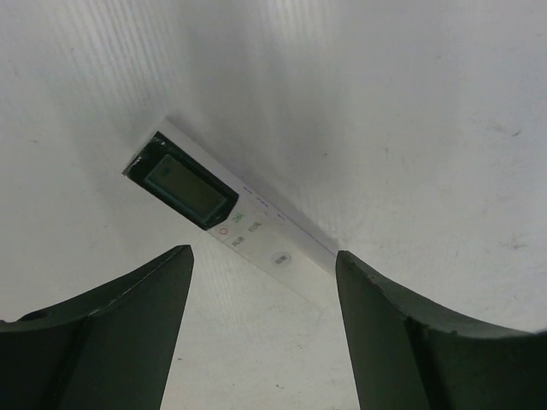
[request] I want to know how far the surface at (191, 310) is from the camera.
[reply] Approximately 0.253 m.
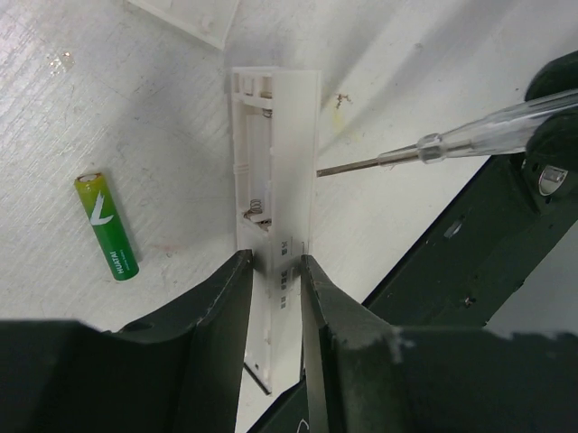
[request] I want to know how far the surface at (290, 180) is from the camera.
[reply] Approximately 0.126 m.
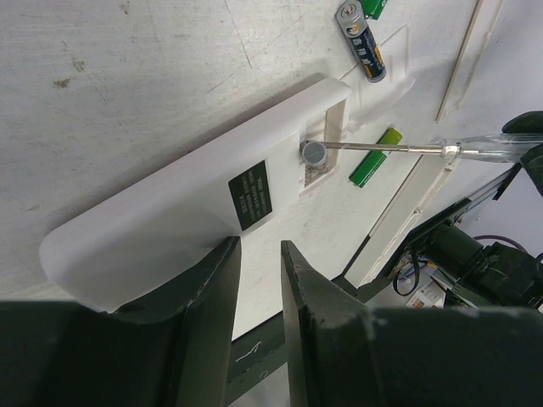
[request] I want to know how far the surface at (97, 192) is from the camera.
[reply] Approximately 0.112 m.
